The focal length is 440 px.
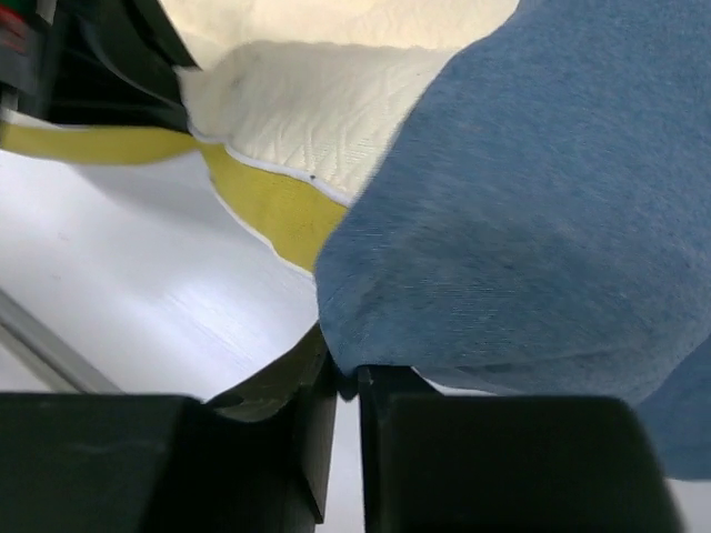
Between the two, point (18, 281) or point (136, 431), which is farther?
point (18, 281)

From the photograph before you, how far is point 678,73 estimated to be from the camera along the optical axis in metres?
0.159

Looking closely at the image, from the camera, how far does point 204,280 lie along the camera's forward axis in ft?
1.294

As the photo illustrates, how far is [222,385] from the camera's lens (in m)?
0.395

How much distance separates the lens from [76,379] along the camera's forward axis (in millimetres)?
416

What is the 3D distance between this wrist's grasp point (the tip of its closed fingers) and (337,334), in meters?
0.036

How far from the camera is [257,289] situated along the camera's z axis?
38.7cm

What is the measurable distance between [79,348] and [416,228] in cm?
41.2

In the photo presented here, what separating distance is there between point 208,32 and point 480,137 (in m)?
0.243

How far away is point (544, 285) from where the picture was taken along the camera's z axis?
0.139m

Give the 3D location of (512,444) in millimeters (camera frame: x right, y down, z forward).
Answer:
(11, 13, 31)

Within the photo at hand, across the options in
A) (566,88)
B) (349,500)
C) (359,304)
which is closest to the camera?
(359,304)

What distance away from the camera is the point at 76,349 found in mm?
416

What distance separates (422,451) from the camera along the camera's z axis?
36 mm

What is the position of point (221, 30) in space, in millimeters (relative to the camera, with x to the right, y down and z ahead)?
(-102, -165, 305)

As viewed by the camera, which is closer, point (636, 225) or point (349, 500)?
point (636, 225)

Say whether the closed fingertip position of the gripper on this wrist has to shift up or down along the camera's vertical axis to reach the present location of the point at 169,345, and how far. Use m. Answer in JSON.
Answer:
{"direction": "down", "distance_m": 0.057}

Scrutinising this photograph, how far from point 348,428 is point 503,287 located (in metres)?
0.284

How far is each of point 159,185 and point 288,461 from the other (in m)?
0.385

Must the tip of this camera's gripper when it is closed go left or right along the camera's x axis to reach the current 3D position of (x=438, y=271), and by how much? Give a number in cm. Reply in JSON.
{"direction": "right", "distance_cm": 2.8}

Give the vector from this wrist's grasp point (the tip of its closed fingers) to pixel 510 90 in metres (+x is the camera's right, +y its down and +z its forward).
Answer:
(0.060, -0.083, 0.011)

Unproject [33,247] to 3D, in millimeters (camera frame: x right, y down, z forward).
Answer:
(-324, -16, 421)

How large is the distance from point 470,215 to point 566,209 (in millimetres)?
34

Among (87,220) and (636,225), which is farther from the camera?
(87,220)

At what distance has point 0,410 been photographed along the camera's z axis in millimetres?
34

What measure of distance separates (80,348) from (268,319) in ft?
0.635

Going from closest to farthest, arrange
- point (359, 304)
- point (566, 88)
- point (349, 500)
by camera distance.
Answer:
point (359, 304), point (566, 88), point (349, 500)
